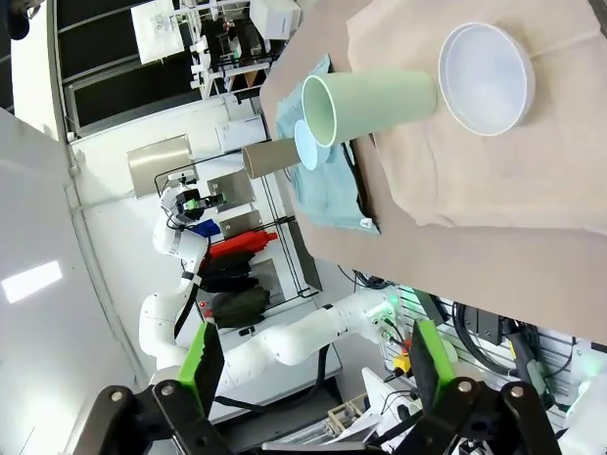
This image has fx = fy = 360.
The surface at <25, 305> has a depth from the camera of 256.6 cm.
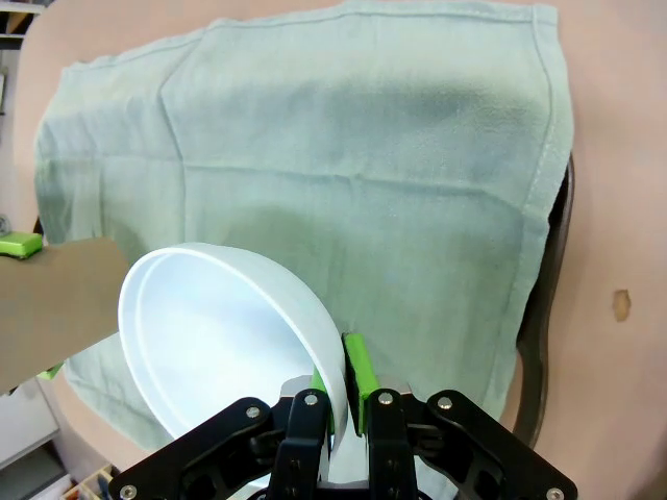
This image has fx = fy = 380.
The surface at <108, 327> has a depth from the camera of 21.4 cm.
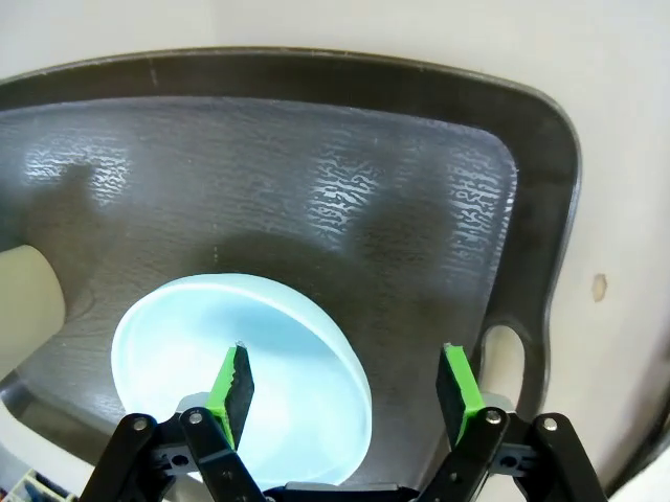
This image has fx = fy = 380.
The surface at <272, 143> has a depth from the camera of 16.2 cm.
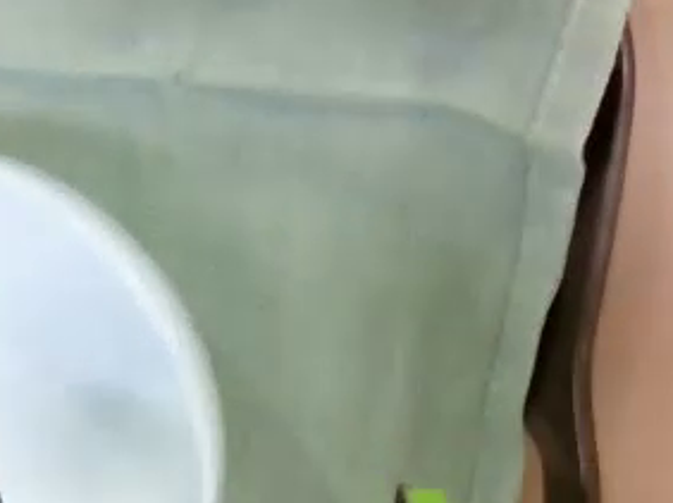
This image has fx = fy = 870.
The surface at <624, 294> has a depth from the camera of 18.6 cm.
